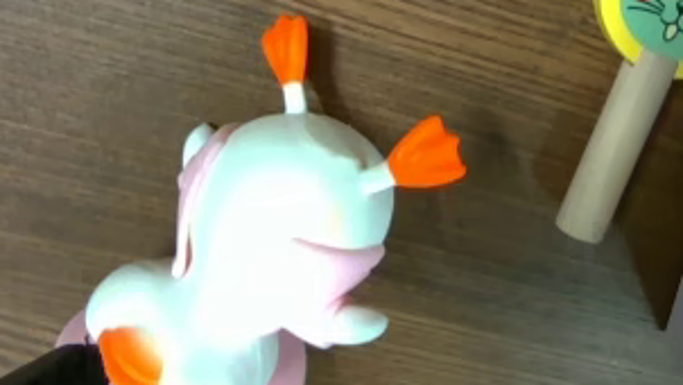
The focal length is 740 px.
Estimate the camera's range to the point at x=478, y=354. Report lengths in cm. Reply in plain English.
The z-distance from the camera to the point at x=478, y=354 is 25.0 centimeters.
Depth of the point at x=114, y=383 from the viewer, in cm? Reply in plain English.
In camera coordinates, the point at x=114, y=383 has a depth of 19.9 centimeters.
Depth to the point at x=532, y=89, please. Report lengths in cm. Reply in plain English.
Seen from the camera, the point at x=532, y=89 lies at a depth of 20.8 centimeters.
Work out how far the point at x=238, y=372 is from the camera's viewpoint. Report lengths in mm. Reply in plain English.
The point at x=238, y=372 is at a depth of 203 millimeters.
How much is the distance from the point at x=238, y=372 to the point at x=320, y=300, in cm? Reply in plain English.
Going straight from the point at x=238, y=372 to the point at x=320, y=300 covers 3.4 centimeters.
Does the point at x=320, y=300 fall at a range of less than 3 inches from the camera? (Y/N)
N
